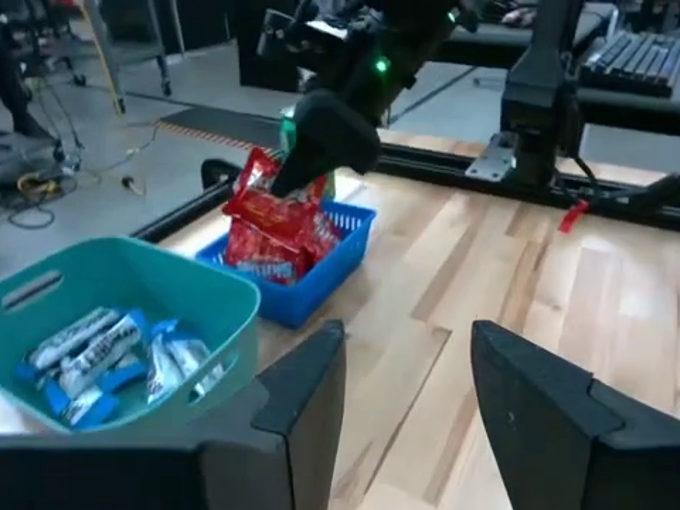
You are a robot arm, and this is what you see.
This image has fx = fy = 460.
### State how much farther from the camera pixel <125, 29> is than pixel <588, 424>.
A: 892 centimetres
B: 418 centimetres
B: 418 centimetres

